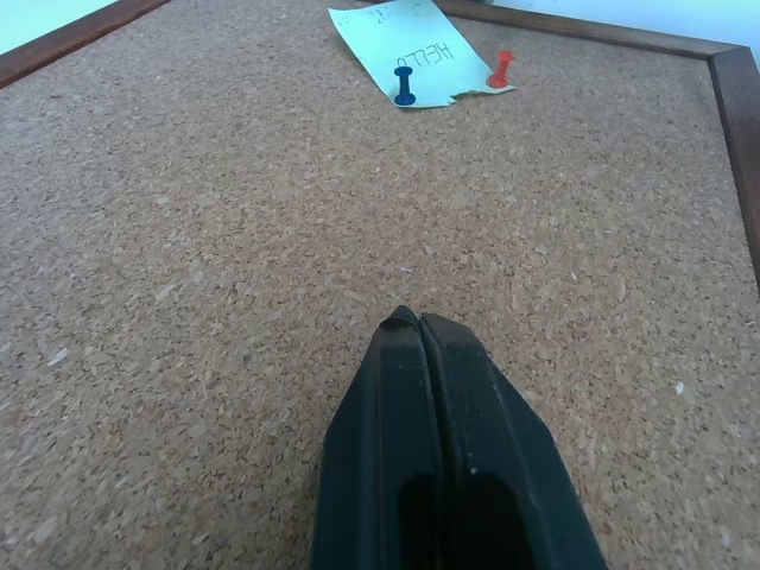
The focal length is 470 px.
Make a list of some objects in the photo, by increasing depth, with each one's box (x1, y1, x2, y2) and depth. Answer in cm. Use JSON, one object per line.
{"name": "blue push pin", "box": [394, 66, 416, 106], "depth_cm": 17.3}
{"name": "red push pin", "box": [487, 50, 514, 89], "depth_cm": 18.4}
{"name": "light green paper note", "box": [329, 0, 514, 108], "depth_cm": 20.4}

